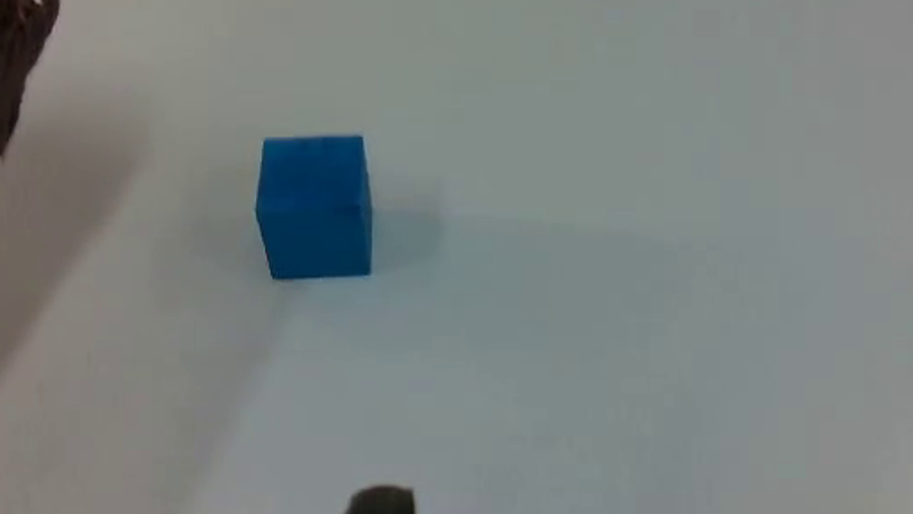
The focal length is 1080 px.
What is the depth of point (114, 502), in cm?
43.8
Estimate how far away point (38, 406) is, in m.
0.468
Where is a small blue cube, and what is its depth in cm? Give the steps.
Pixel: (312, 208)
Opposite edges: (311, 137), (316, 276)
Size in the image = sqrt((316 - 311)^2 + (276 - 137)^2) = 139 px
Physical size: about 6.5 cm
Depth = focal length * physical size / size in the image = 1080 * 6.5 / 139 = 50.5 cm
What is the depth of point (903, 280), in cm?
50.7
